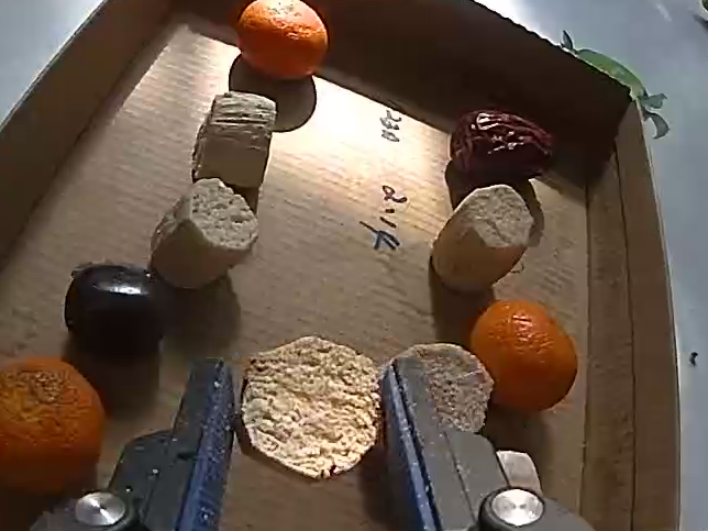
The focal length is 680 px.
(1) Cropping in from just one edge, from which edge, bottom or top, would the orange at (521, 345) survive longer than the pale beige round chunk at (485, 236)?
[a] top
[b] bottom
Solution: a
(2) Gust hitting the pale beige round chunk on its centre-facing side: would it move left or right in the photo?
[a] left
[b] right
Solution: b
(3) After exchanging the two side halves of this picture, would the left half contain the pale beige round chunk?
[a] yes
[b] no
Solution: a
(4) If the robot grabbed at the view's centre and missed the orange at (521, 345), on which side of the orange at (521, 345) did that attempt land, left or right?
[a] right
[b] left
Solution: b
